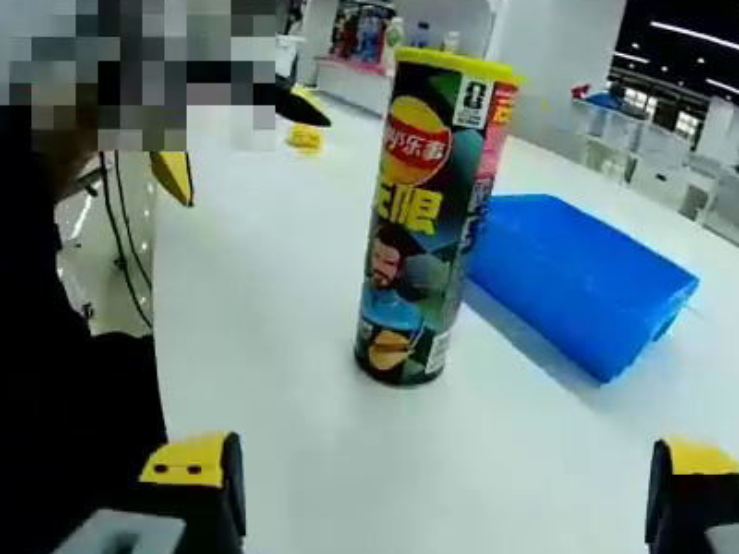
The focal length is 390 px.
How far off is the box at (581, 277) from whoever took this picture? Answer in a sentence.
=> Its depth is about 27.6 centimeters.
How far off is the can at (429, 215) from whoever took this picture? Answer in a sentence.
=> Its depth is about 20.0 centimeters.
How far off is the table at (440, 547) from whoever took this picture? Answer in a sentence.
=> Its depth is about 16.5 centimeters.
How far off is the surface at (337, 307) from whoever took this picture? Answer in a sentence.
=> Its depth is about 33.6 centimeters.
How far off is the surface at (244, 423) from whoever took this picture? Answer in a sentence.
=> Its depth is about 22.3 centimeters.
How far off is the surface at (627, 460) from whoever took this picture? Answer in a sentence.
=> Its depth is about 20.8 centimeters.
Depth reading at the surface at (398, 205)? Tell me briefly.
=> Roughly 20.5 centimeters.
